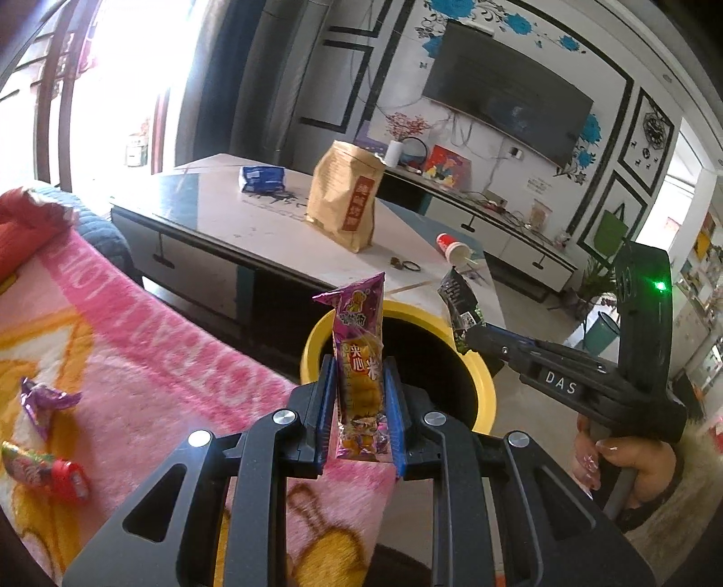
How far is pixel column 443, row 422 from where the picture was taken (centimetres)? Tell me briefly.
Answer: Looks like 7.2 centimetres.
Depth of pixel column 347, row 333 from the viewer (centimetres)? Tell me briefly.
Answer: The camera is 11.0 centimetres from pixel column 347, row 333.
How far does the camera sit from pixel column 253, row 415 (centimetres)? Tell me briefly.
Answer: I'd say 19.2 centimetres.
Estimate the camera's range to pixel column 432, row 135. (Unit: centimetres) Tell me briefly.
Answer: Depth: 180.5 centimetres.
Find the distance between pixel column 192, row 203 and pixel column 253, row 415. (Unit: centimetres) Tell me briefly.
Answer: The distance is about 74.1 centimetres.
is pixel column 426, row 293 more distant from the lens than pixel column 575, row 298
Answer: No
